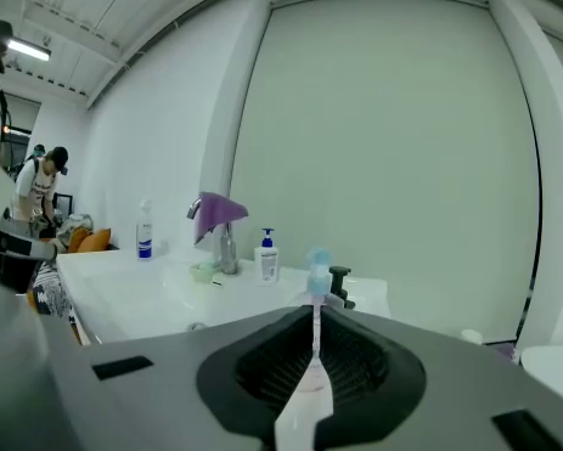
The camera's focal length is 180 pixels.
<question>What's the depth of the point at (476, 300) in this frame in millimetres?</question>
<answer>477</answer>
<question>quick check: the point at (478, 209) or the point at (190, 134) closer to cam?</question>
<answer>point at (478, 209)</answer>
<question>Identify whichever of the point at (319, 134) and the point at (181, 305) lies farther from the camera.</question>
<answer>point at (319, 134)</answer>
<question>How far back from the lens is the point at (366, 276) in millimetres?</question>
<answer>679</answer>
<question>Is the point at (479, 304) at less than 310 mm from the camera?</question>
<answer>no</answer>
